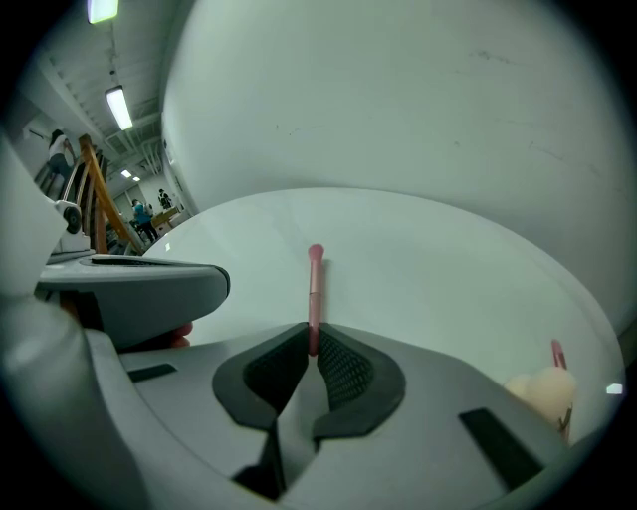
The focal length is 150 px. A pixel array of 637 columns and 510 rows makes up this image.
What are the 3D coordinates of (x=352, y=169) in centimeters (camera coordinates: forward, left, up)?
(36.9, -9.8, 22.0)

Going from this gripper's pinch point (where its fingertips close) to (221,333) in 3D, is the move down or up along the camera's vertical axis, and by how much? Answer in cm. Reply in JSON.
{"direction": "down", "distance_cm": 3.3}

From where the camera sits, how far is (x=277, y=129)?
0.423 meters

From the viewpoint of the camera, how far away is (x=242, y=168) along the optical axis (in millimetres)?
679

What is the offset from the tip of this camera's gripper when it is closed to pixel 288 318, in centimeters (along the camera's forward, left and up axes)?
(2.9, 2.0, -1.1)

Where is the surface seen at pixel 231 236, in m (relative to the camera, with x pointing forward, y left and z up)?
(0.295, 0.180, 0.032)

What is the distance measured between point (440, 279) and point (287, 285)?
172 mm

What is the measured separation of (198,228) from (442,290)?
566mm

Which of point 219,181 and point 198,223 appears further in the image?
point 219,181

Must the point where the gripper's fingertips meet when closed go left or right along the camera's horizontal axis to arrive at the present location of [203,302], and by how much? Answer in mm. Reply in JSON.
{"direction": "left", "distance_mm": 51}

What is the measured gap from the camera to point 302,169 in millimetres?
469

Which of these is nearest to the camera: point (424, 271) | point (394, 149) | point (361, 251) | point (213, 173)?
point (424, 271)

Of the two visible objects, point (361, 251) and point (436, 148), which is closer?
point (361, 251)

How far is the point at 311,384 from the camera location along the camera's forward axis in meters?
0.090

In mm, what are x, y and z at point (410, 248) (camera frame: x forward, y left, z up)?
(180, -125, 4)

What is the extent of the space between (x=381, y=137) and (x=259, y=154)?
49.4cm

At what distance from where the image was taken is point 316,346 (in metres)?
0.098

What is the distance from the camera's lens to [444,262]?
0.497ft

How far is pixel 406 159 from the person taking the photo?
0.274m

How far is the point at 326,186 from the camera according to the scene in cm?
45.3

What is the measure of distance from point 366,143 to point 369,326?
1.247ft

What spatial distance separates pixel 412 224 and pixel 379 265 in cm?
11.5

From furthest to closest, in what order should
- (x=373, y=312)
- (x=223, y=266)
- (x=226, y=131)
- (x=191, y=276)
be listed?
(x=226, y=131) → (x=223, y=266) → (x=373, y=312) → (x=191, y=276)

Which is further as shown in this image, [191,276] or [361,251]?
[361,251]

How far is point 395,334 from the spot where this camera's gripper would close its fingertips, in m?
0.075

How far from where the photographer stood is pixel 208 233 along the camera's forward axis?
33.9cm

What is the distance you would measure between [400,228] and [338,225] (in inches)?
3.95
